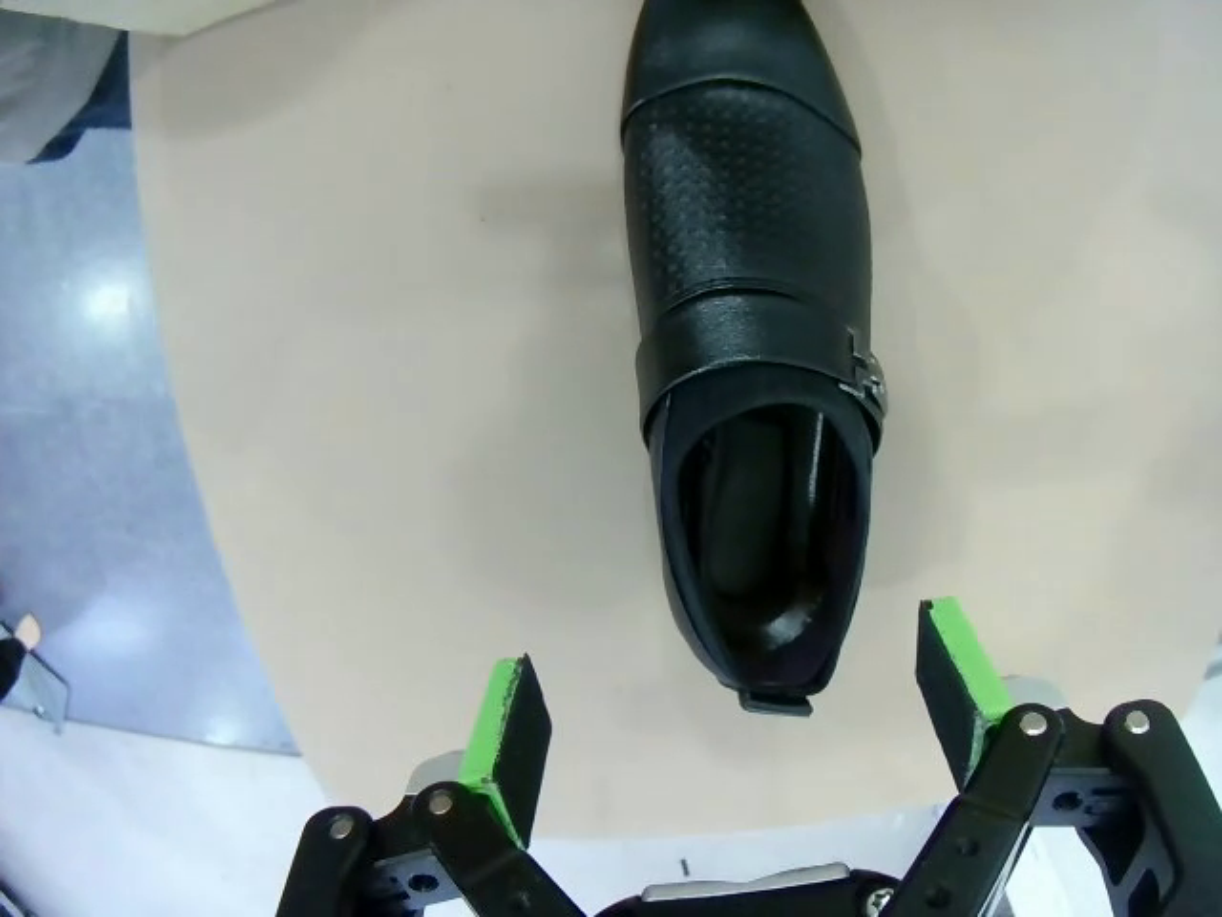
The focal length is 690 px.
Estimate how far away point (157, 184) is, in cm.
25.3
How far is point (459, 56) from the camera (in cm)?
23.6
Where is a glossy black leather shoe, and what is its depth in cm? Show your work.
Position in the image: (745, 191)
Opposite edges: (639, 362), (869, 346)
Size in the image = √((869 − 639)² + (362 − 346)²) = 231 px
Real size ≈ 7.3 cm
Distance = focal length × real size ÷ size in the image = 690 × 7.3 ÷ 231 = 21.8 cm
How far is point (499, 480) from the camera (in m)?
0.301
